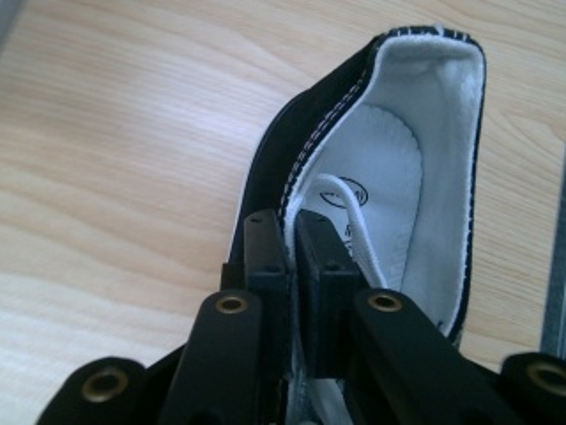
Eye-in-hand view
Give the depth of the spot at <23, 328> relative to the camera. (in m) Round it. 0.15 m
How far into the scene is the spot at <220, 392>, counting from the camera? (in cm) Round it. 5 cm
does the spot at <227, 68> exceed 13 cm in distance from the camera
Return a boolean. true
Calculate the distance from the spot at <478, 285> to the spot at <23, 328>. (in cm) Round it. 19 cm
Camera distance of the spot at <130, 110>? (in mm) 170 mm
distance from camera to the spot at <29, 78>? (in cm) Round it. 17 cm
